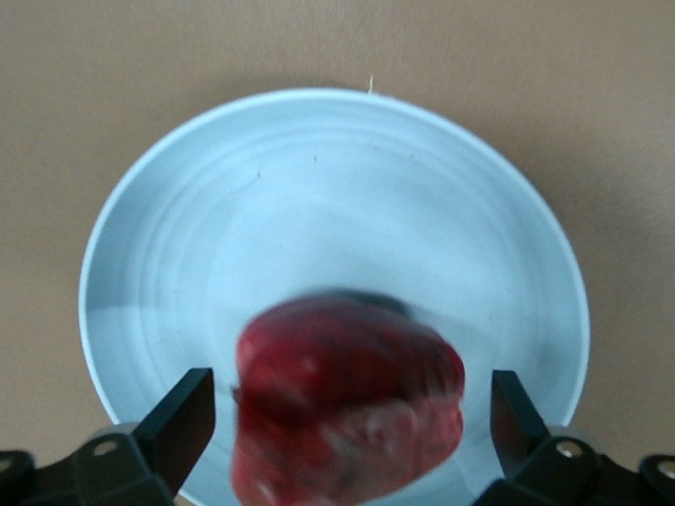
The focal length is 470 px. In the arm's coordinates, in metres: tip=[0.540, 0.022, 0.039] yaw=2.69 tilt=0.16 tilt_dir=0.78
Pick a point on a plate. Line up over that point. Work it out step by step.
Plate: at (330, 202)
Where the gripper would land: (352, 397)
Error right in the picture ≈ -0.011 m
Error up in the picture ≈ 0.062 m
Picture right, in the arm's axes = (cos(yaw), sin(yaw)) = (cos(2.69), sin(2.69)) = (-0.900, 0.436)
Picture up, in the arm's axes = (-sin(yaw), cos(yaw)) = (-0.436, -0.900)
Move = error right · picture right + error up · picture up = -0.011 · (-0.900, 0.436) + 0.062 · (-0.436, -0.900) = (-0.017, -0.061) m
Goal = tip + move = (0.540, 0.022) + (-0.017, -0.061) = (0.523, -0.039) m
Length of the move = √((-0.017)² + (-0.061)²) = 0.063 m
Lined up already (within 0.02 m)? 0.063 ≥ 0.02, so no
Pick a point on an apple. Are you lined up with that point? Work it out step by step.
Apple: at (348, 404)
Where the gripper would land: (352, 397)
Error right in the picture ≈ 0.002 m
Error up in the picture ≈ 0.014 m
Picture right, in the arm's axes = (cos(yaw), sin(yaw)) = (cos(2.69), sin(2.69)) = (-0.900, 0.436)
Picture up, in the arm's axes = (-sin(yaw), cos(yaw)) = (-0.436, -0.900)
Move = error right · picture right + error up · picture up = 0.002 · (-0.900, 0.436) + 0.014 · (-0.436, -0.900) = (-0.008, -0.012) m
Goal = tip + move = (0.540, 0.022) + (-0.008, -0.012) = (0.532, 0.010) m
Length of the move = √((-0.008)² + (-0.012)²) = 0.014 m
Lined up (within 0.02 m)? 0.014 < 0.02, so yes
